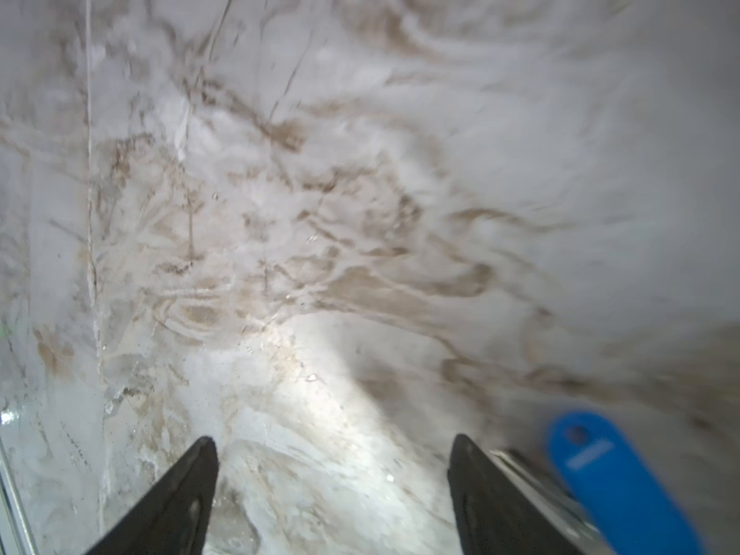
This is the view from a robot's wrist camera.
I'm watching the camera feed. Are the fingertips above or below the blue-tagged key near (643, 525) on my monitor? above
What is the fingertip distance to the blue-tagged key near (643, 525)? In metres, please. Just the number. 0.091
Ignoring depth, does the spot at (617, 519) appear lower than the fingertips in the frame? yes
